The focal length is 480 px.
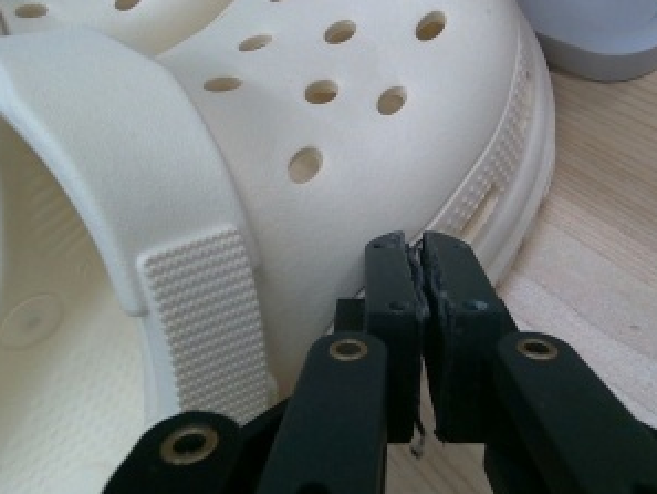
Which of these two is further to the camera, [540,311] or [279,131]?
[540,311]

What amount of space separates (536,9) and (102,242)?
167 mm

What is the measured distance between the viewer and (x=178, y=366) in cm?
7.8

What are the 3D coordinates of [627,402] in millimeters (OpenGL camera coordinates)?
(80, -42, -121)

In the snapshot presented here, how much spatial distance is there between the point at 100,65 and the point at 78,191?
2.6 centimetres

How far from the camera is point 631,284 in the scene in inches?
5.18

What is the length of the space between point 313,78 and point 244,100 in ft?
0.057

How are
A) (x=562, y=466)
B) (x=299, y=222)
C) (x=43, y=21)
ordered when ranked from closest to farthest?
1. (x=562, y=466)
2. (x=299, y=222)
3. (x=43, y=21)

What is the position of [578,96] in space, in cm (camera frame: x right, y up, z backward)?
(8.8, 5.3, -16.1)

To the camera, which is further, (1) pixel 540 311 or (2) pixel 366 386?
(1) pixel 540 311

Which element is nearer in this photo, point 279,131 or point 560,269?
point 279,131

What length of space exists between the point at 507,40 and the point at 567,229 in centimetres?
6.1

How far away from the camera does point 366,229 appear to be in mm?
91

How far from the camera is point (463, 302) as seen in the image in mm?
74

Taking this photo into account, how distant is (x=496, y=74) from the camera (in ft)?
0.378

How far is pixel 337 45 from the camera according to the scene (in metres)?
0.119

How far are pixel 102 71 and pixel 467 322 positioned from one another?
2.80 inches

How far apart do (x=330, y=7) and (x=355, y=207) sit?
0.060m

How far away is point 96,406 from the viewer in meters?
0.145

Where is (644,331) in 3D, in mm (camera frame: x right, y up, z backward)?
(88, -24, -126)

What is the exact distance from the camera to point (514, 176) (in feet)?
0.421

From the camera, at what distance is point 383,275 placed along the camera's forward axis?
0.082 m

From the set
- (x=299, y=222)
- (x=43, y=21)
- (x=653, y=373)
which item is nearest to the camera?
(x=299, y=222)
